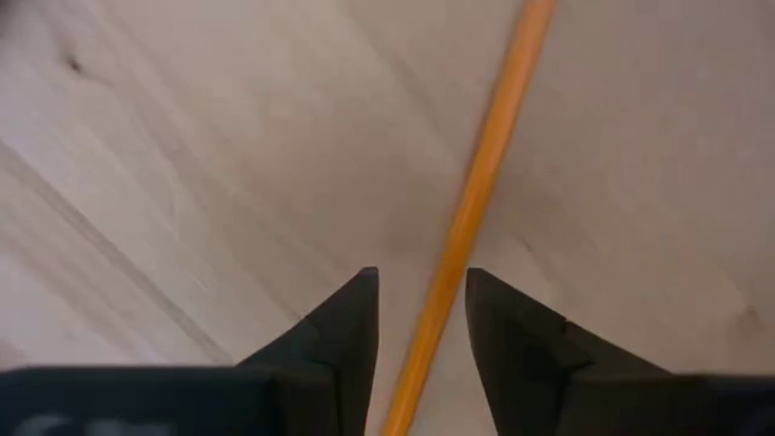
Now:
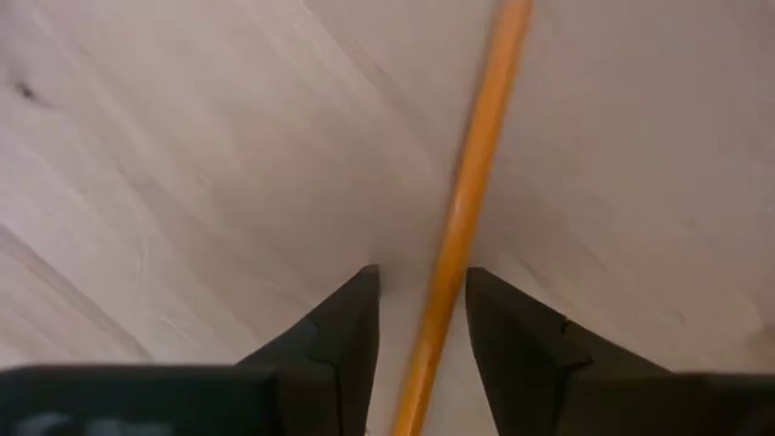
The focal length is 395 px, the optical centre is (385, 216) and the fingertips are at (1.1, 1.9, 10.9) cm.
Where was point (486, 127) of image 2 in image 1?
[501, 120]
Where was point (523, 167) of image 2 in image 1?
[533, 158]
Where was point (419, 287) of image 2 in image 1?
[425, 267]
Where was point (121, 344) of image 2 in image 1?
[154, 299]
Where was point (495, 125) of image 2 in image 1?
[512, 122]
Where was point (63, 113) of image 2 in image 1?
[105, 84]
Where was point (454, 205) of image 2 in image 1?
[465, 195]
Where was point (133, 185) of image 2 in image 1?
[166, 153]
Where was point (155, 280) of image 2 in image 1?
[184, 242]
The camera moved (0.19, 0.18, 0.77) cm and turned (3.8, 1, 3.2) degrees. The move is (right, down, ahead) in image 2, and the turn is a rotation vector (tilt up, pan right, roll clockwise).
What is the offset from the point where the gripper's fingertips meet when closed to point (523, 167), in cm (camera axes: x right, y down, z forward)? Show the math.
Same point in image 1: (533, 158)
Lens distortion: small
Without the rotation = (533, 158) rotated by (-3.8, -1, -3.2) degrees = (521, 177)
Parallax in y = 177 − 167 = 10 px
Pixels from centre = 177 − 216 = -39 px
Depth = (focal length × move down − pixels from centre × move ahead) / parallax = (395 × 0.18 − (-39) × 0.77) / 10 = (71.1 − (-30.03)) / 10 = 101.13 / 10 = 10.1 cm
Right of the camera = (x − centre x) × depth / focal length = (523 − 385) × 10.1 / 395 = 3.5 cm
Down from the camera = (y − centre y) × depth / focal length = (167 − 216) × 10.1 / 395 = -1.3 cm
From the fingertips = (right, down, depth) − fingertips = (3.5, -1.3, 10.1) − (1.1, 1.9, 10.9) = (2.4, -3.2, -0.8) cm
If I closed now, would that point be between the fingertips? no
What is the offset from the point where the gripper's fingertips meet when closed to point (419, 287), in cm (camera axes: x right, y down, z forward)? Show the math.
Same point in image 1: (425, 267)
Lens distortion: small
Without the rotation = (425, 267) rotated by (-3.8, -1, -3.2) degrees = (422, 292)
Parallax in y = 292 − 287 = 5 px, too small to triangulate
Estimated depth ≈ 10.7 cm
Right of the camera = (x − centre x) × depth / focal length = (419 − 385) × 10.7 / 395 = 0.9 cm
Down from the camera = (y − centre y) × depth / focal length = (287 − 216) × 10.7 / 395 = 1.9 cm
From the fingertips = (right, down, depth) − fingertips = (0.9, 1.9, 10.7) − (1.1, 1.9, 10.9) = (-0.2, 0.0, -0.2) cm
If I closed now, would that point be between the fingertips? yes
